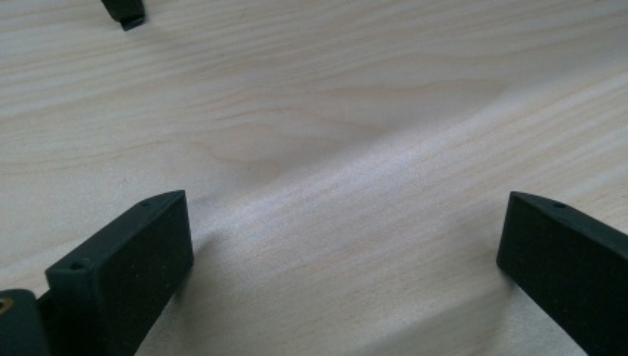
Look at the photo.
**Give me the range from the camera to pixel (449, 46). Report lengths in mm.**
The depth is 173 mm.

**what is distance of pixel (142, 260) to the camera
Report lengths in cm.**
It's roughly 7.1 cm from the lens.

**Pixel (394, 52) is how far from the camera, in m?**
About 0.170 m from the camera.

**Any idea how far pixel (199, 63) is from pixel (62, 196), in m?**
About 0.087 m, straight-line.

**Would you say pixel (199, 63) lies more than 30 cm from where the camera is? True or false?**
false

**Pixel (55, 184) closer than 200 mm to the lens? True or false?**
true

